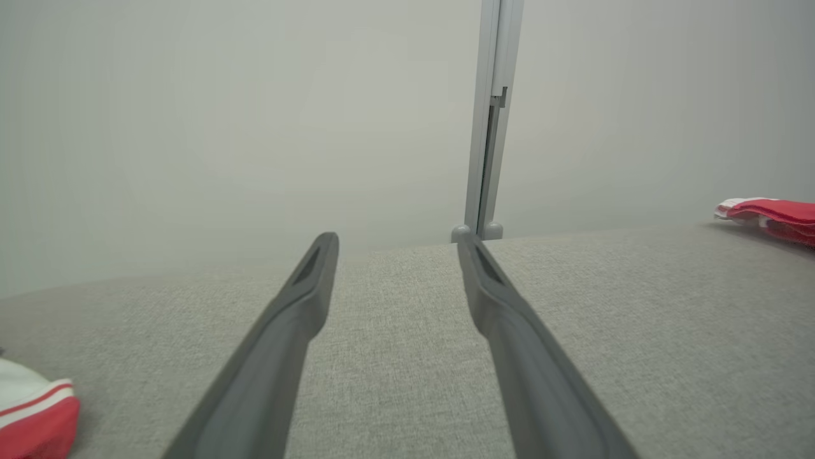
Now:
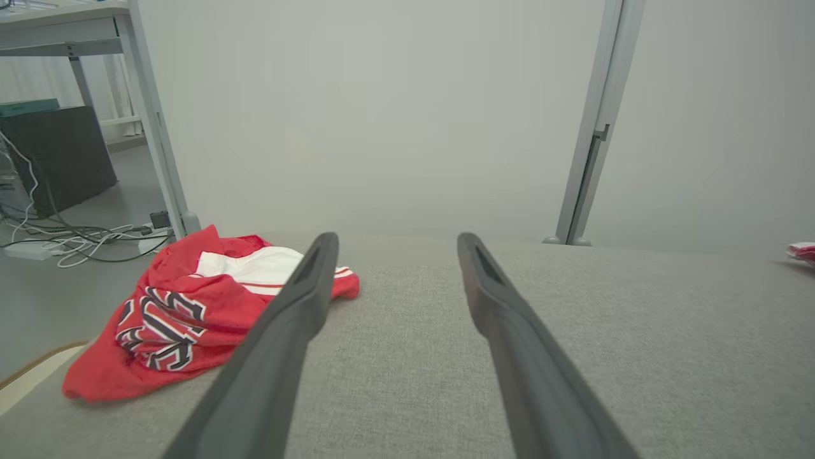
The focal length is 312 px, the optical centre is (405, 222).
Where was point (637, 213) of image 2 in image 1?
[545, 188]
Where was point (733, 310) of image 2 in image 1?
[709, 317]
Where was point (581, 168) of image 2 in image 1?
[482, 143]
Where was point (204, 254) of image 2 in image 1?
out of view
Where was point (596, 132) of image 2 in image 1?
[493, 99]
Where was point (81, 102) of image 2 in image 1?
out of view
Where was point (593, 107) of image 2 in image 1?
[487, 68]
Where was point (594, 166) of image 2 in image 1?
[496, 140]
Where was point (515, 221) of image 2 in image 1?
[417, 215]
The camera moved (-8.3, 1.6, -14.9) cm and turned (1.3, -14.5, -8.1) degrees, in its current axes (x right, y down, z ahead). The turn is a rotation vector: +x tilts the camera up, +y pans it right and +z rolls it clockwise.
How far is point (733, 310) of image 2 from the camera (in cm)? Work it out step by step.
Same point in image 1: (709, 317)
Lens distortion: too large to triangulate
Depth by eye ≈ 30.1 cm
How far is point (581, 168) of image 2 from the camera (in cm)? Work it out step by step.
Same point in image 1: (482, 143)
Lens distortion: small
Corrected for the turn = (482, 143) rotated by (-1.3, 14.5, 8.1) degrees = (584, 161)
Shift in y = 161 − 168 = -7 px, too small to triangulate
Depth by eye ≈ 66.5 cm
